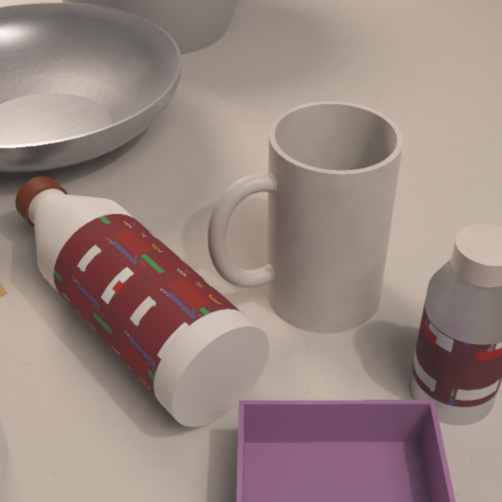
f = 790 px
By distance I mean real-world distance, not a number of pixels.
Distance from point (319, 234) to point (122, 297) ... 4.1 in
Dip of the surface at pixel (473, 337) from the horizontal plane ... 90°
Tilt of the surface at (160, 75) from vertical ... 45°
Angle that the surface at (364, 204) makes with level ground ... 90°
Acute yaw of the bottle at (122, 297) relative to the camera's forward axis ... 39°
